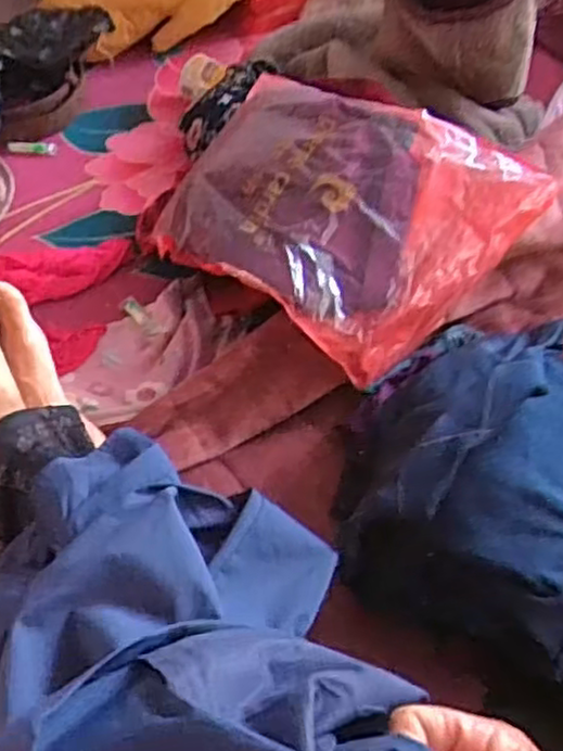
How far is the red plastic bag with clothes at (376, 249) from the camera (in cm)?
82.7
